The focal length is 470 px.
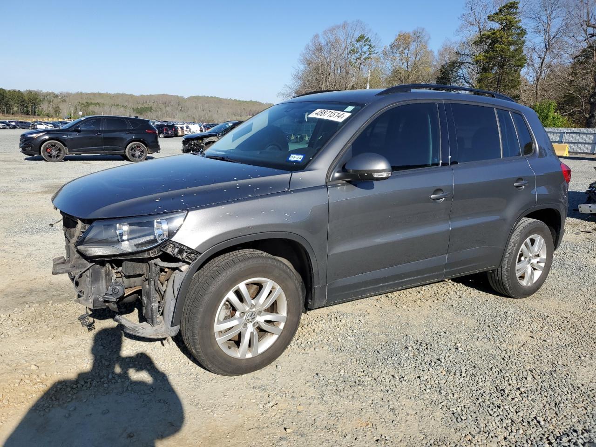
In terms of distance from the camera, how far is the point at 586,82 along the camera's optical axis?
3756cm

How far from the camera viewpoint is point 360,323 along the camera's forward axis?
4.02 metres

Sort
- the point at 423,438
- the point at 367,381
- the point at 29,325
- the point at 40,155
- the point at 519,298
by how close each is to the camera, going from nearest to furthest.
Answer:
the point at 423,438 → the point at 367,381 → the point at 29,325 → the point at 519,298 → the point at 40,155

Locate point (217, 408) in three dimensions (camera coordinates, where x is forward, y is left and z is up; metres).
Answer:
(2.83, 0.49, -1.11)

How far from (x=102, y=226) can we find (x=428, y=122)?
2644 millimetres

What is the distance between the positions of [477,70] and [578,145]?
30.9 metres

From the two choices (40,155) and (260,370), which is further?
(40,155)

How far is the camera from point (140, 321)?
3.88m

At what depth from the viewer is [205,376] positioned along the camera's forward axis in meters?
3.17

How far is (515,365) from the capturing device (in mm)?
3443

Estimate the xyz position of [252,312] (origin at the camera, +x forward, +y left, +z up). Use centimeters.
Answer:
(307, 30, -58)

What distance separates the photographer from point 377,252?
11.7 ft

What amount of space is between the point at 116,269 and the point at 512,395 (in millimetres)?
2676

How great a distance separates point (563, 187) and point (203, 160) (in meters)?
3.55

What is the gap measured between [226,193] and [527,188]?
9.66 ft

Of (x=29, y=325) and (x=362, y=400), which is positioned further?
(x=29, y=325)

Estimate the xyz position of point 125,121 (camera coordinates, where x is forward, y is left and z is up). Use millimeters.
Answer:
(17688, 6499, 3840)

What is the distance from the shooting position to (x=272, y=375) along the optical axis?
3.21 metres

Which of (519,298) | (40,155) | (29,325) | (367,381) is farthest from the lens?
(40,155)

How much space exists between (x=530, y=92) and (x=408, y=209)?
5235 centimetres

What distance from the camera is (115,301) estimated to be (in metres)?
2.93

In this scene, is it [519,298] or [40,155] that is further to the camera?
[40,155]

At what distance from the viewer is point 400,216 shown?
11.9 ft
